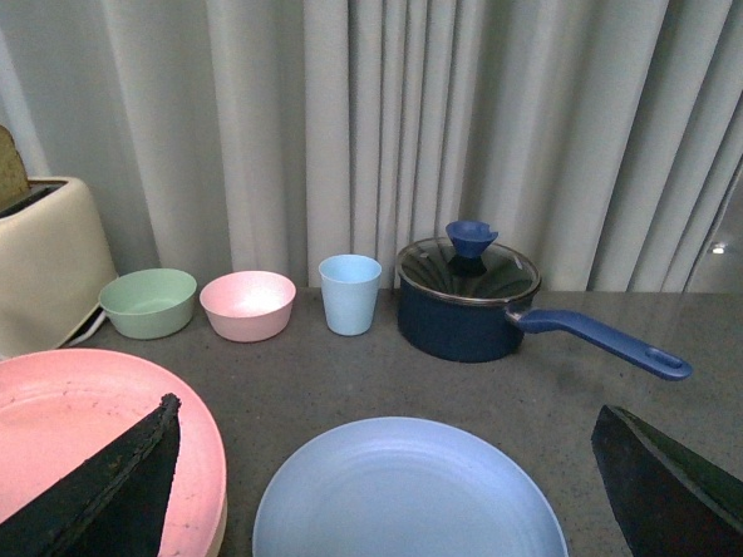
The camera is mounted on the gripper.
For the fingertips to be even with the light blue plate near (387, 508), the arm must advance 7 inches.
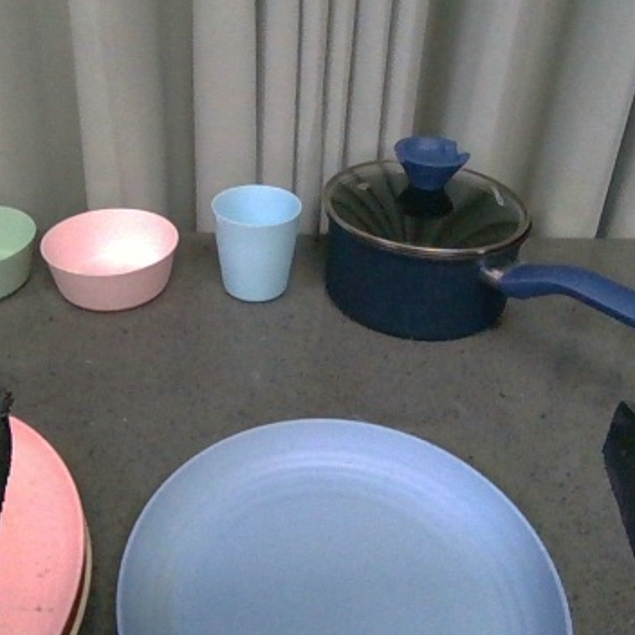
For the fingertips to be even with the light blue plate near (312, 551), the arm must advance 7 inches.
